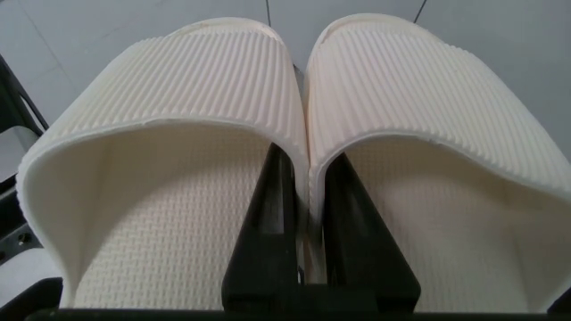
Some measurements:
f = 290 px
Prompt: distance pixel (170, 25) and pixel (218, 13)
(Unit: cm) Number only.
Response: 12.8

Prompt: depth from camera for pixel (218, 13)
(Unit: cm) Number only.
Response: 77.8

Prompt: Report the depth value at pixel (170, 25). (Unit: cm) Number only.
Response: 76.9

